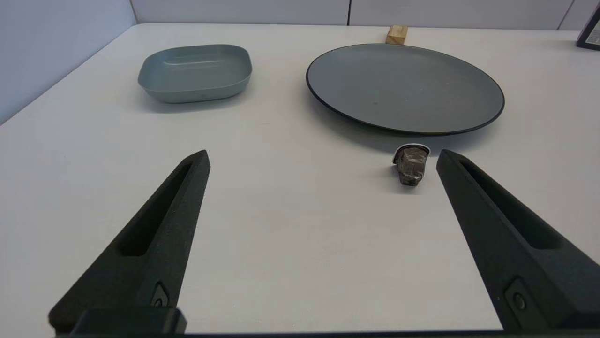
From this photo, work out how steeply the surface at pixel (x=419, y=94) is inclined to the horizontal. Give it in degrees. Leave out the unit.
1

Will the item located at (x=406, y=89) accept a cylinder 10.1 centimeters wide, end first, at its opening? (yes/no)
Yes.

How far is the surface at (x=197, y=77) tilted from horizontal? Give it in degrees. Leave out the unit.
2

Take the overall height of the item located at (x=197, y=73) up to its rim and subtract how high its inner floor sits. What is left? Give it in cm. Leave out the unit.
2.0

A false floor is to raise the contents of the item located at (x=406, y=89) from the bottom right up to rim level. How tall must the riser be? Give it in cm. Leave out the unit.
1.5

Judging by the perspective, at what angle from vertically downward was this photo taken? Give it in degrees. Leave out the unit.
48

